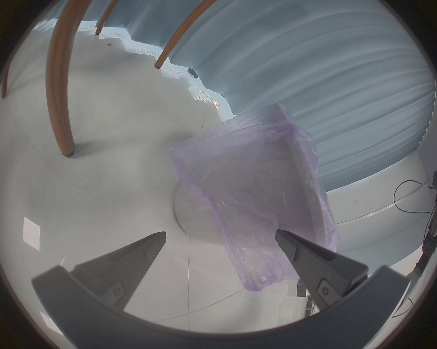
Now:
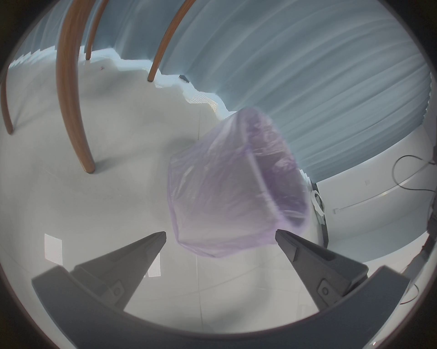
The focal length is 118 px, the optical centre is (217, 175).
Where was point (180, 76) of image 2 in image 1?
[189, 70]
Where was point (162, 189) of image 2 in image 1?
[153, 189]
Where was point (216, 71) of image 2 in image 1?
[228, 71]
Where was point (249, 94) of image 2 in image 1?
[258, 100]
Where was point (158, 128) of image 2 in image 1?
[158, 118]
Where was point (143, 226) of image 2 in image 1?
[125, 233]
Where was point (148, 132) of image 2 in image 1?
[146, 119]
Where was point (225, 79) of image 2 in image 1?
[235, 81]
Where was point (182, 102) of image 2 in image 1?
[187, 95]
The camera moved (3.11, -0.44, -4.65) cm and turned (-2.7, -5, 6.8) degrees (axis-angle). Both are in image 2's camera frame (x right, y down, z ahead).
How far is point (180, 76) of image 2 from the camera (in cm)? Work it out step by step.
In image 1: (189, 70)
Lens distortion: too large to triangulate
Depth ~ 51.3 cm
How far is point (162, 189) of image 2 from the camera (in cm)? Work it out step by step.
In image 1: (153, 189)
Lens distortion: too large to triangulate
Depth ~ 28.3 cm
